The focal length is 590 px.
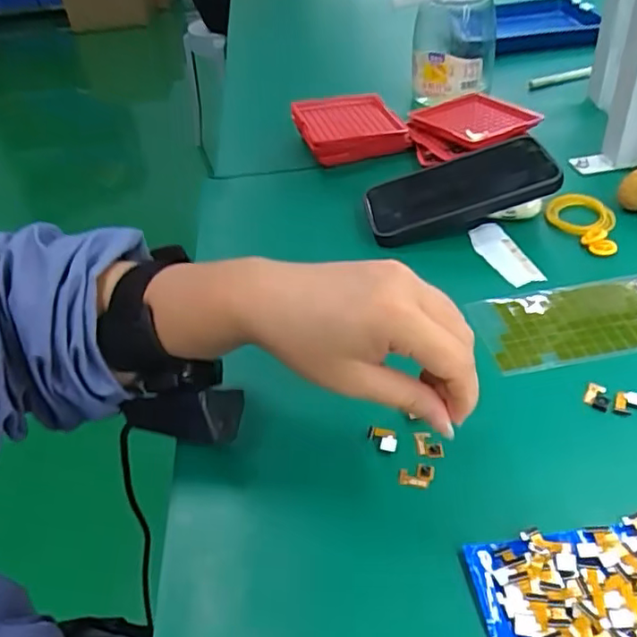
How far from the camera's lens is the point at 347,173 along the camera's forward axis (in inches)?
23.58

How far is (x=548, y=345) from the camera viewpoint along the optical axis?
0.402 metres

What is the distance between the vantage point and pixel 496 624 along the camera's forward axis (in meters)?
0.269

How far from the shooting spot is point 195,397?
12.65 inches

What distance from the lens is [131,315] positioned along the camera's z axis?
0.313m

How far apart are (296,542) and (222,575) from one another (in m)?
0.041

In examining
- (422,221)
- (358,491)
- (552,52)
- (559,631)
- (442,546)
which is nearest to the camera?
(559,631)

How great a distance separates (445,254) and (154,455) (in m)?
0.280

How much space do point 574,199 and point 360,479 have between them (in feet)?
1.084

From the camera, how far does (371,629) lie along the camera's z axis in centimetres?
27.9

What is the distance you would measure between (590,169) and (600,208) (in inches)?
2.88

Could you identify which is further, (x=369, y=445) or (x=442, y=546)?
(x=369, y=445)

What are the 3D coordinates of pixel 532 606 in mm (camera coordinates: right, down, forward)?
(98, 131, 271)

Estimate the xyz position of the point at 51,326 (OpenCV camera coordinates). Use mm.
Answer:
(-141, 4, 313)

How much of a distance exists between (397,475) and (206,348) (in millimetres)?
128

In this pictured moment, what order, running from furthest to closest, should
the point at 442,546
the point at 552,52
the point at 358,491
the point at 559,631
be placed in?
1. the point at 552,52
2. the point at 358,491
3. the point at 442,546
4. the point at 559,631

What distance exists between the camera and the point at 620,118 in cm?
53.3

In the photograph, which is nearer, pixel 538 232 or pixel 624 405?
pixel 624 405

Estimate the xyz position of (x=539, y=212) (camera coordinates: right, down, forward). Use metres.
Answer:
(0.190, -0.091, 0.505)

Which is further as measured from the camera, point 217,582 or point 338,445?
point 338,445

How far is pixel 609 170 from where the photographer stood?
1.818 feet

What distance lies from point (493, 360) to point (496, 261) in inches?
4.40

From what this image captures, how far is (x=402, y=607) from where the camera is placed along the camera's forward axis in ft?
0.929
